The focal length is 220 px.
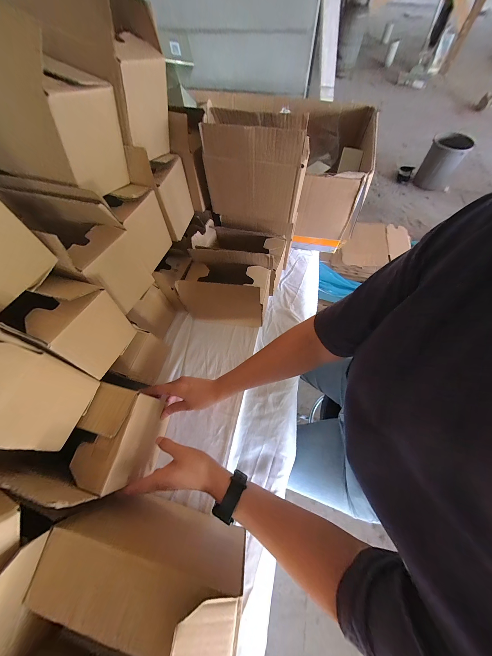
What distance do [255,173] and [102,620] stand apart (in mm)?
619

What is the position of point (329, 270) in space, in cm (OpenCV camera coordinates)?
(34.2, -23.8, 90.4)

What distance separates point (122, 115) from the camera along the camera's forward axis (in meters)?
0.296

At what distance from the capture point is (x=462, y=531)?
15.4 centimetres

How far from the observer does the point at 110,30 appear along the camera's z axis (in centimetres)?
24.2

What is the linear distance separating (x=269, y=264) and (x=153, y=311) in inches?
10.50

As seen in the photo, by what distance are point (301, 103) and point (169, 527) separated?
101.8 cm

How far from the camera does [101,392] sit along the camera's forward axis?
13.14 inches

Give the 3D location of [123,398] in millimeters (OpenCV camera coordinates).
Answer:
(-184, 105, 330)

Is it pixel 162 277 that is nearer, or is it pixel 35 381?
pixel 35 381

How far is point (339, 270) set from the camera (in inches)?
34.65

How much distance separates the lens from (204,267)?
48.4 cm

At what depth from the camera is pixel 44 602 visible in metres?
0.232

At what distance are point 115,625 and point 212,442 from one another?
0.239m

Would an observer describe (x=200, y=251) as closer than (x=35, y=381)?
No

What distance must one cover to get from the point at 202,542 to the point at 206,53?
141.8 centimetres

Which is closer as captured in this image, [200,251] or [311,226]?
[200,251]

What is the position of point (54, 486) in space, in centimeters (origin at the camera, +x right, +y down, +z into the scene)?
(-23.7, 19.6, 27.2)

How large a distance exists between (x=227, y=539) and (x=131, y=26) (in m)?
0.725

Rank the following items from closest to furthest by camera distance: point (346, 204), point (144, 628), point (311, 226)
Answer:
point (144, 628) → point (346, 204) → point (311, 226)

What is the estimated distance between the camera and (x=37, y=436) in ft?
0.823

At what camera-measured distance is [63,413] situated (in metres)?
0.277

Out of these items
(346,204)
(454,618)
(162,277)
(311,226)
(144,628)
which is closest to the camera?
(454,618)
